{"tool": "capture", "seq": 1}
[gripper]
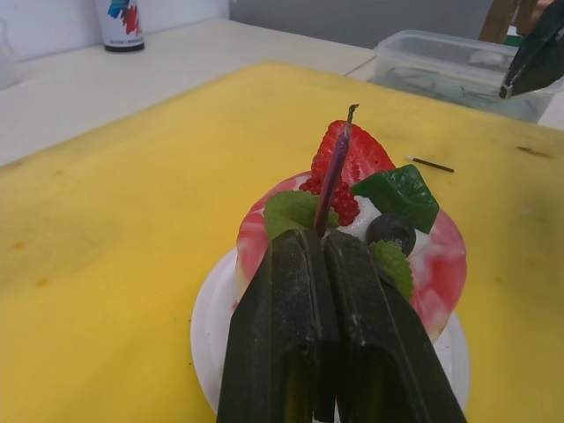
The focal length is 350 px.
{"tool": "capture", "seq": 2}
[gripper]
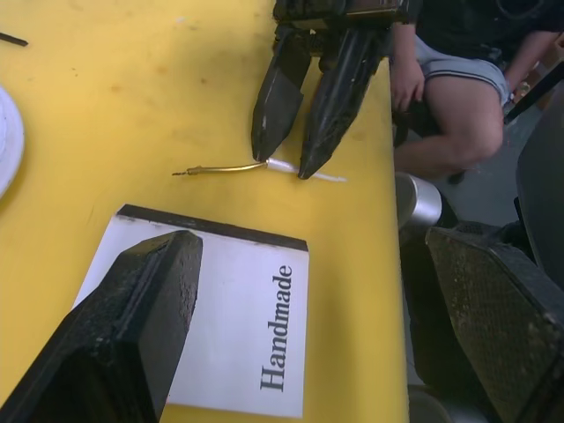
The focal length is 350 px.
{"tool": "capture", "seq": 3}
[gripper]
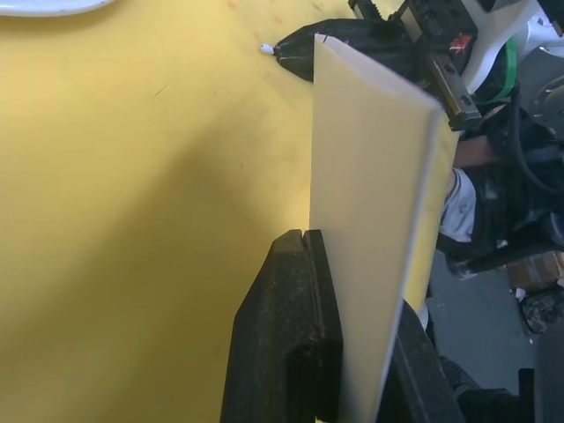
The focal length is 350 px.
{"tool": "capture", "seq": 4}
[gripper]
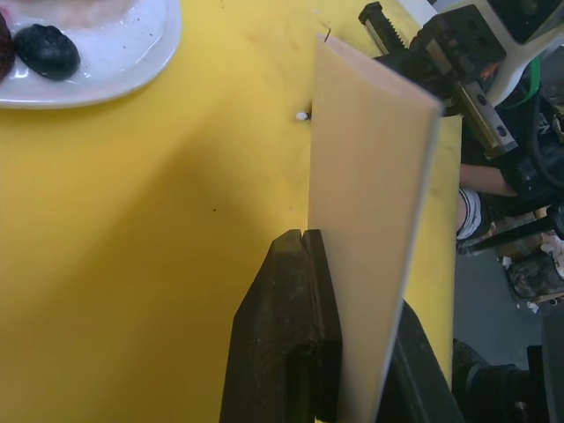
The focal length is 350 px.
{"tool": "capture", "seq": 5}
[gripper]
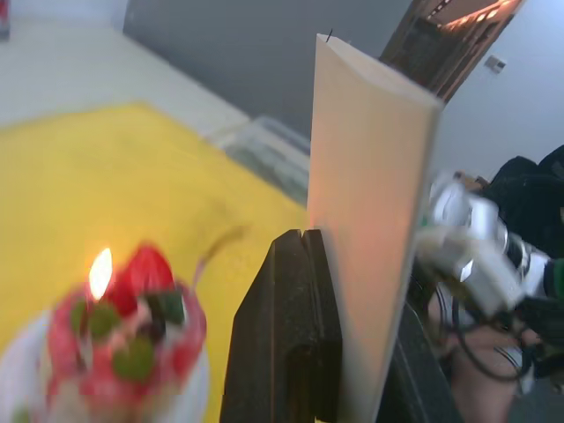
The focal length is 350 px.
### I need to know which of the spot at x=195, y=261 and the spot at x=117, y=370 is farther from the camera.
The spot at x=195, y=261 is the farther one.

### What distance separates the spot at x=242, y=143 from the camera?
About 61.4 centimetres.

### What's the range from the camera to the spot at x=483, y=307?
About 20.6 centimetres.

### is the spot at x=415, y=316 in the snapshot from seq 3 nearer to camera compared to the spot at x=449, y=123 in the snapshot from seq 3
Yes

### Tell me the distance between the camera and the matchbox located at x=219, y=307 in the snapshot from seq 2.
Approximately 13.5 centimetres.

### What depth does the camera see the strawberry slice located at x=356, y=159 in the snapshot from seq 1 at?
Its depth is about 12.5 centimetres.

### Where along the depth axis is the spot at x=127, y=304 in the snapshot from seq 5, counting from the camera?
The depth is 18.3 centimetres.

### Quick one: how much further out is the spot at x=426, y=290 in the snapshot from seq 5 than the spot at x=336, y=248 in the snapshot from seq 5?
Depth difference is 18.7 centimetres.

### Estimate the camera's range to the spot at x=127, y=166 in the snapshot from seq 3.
It's roughly 10.9 centimetres from the lens.

